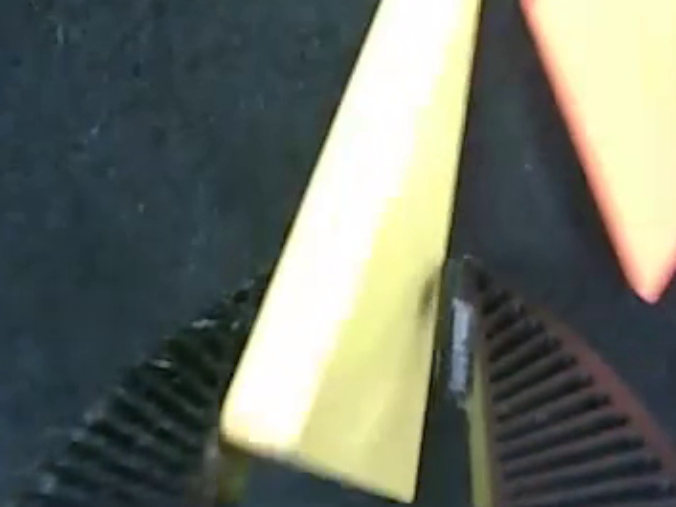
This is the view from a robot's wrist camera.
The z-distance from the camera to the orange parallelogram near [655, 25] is 108 millimetres.
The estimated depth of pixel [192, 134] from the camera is 118 millimetres.
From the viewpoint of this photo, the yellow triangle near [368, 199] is 102 millimetres away.
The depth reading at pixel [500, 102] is 117 millimetres.
